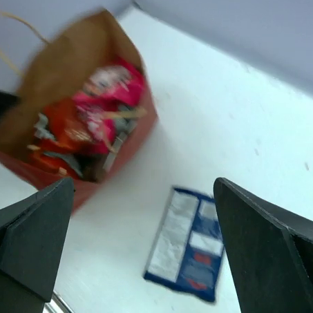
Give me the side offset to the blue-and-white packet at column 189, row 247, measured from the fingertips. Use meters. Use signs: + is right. 0.084
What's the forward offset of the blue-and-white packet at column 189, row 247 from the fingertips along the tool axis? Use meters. 0.111
